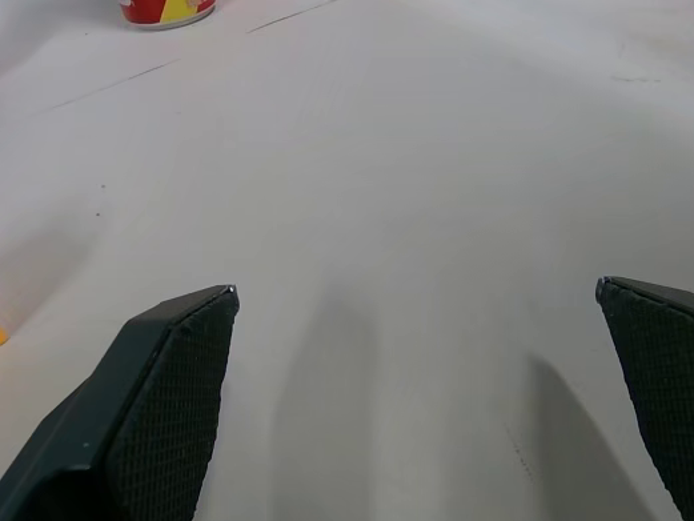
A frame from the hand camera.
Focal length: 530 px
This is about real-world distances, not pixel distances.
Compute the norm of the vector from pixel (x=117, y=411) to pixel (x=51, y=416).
Approximately 0.8cm
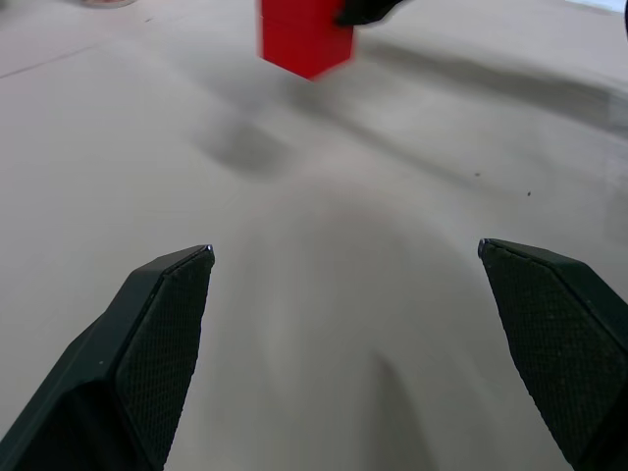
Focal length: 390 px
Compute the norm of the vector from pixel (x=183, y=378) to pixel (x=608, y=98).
Approximately 37.1cm
